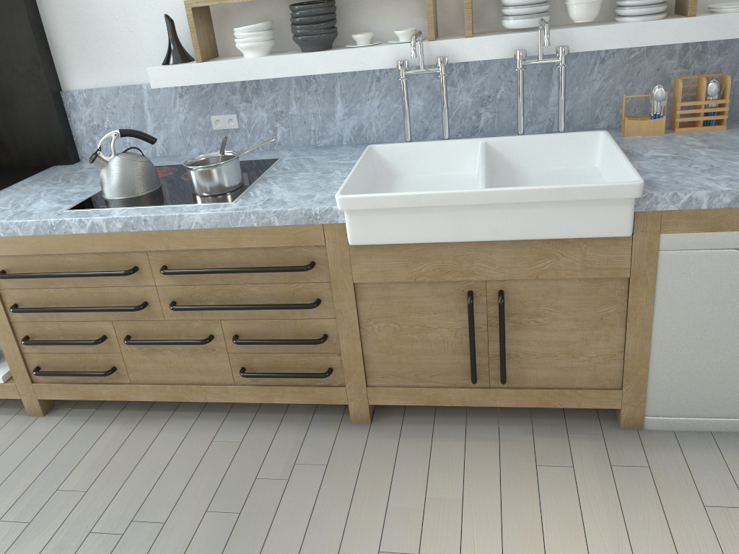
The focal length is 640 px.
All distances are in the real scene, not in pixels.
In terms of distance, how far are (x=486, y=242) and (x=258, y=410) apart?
1307mm

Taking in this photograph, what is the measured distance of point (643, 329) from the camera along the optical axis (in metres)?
2.29

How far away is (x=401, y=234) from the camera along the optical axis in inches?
89.3

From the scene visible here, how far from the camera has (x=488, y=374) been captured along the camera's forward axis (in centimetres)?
249

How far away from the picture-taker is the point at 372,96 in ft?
9.95

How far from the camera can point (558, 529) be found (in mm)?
2079

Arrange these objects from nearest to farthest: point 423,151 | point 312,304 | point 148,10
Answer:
point 312,304 < point 423,151 < point 148,10

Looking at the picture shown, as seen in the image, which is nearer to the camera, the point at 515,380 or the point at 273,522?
the point at 273,522

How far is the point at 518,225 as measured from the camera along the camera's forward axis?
7.16ft

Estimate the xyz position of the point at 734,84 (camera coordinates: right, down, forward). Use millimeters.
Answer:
(1573, -750, 2758)

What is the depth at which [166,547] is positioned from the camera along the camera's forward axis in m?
2.18

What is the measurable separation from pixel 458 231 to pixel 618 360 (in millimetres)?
783

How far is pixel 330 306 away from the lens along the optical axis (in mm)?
2478

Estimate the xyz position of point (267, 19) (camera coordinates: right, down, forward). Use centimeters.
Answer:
(-48, -111, 299)

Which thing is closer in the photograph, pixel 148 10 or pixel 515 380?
pixel 515 380

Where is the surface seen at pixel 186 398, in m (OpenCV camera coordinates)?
(-0.79, 0.61, 2.78)

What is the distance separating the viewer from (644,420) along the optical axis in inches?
96.5

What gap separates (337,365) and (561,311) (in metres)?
0.90

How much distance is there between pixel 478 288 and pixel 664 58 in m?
1.38

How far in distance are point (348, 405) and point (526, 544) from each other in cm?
100

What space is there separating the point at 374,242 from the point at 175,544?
124cm

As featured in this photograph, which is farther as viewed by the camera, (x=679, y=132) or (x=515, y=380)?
(x=679, y=132)

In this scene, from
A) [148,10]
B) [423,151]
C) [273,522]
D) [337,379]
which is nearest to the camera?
[273,522]
